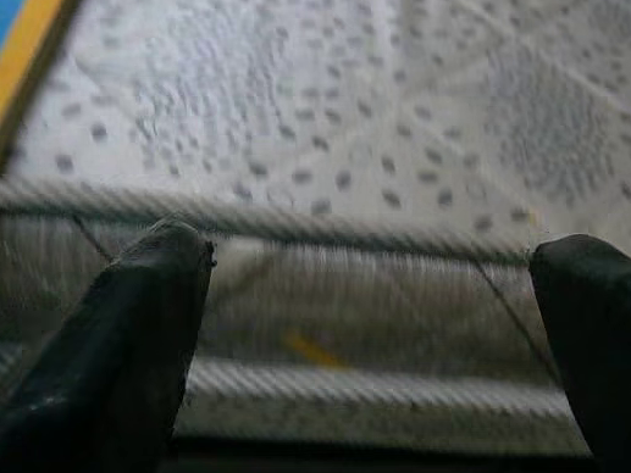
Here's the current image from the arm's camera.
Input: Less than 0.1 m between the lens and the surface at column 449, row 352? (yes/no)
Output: No.
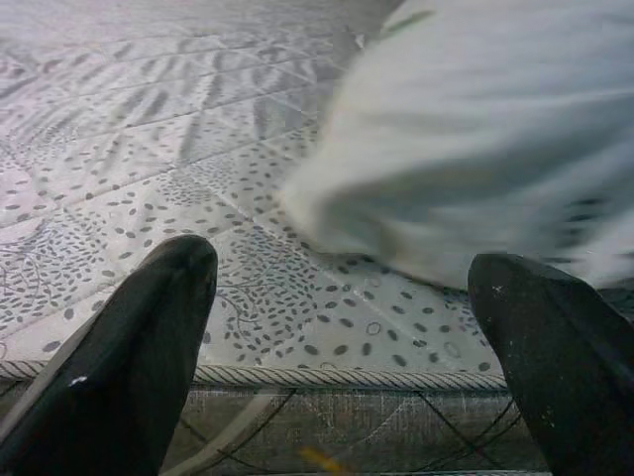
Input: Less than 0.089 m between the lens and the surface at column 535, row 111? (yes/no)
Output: No.
